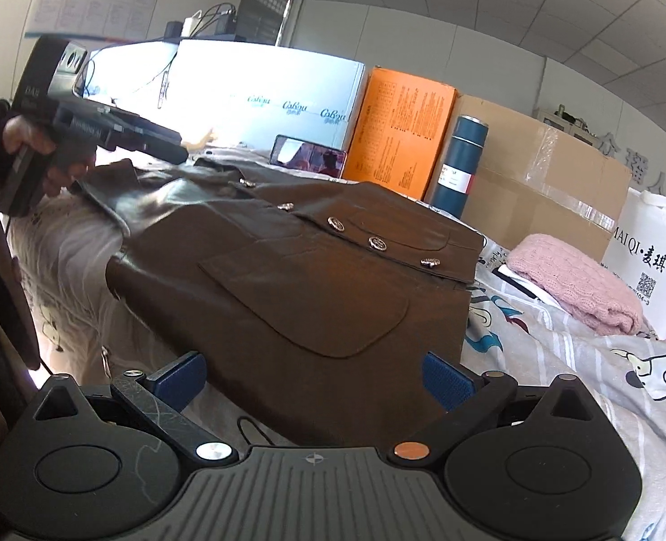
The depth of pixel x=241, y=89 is 67.5cm.
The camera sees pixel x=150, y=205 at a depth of 27.5cm.
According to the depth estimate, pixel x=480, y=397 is 7.6cm from the camera.
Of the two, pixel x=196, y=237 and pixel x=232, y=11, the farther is pixel x=232, y=11.
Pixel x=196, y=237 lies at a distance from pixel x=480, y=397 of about 20.9cm.
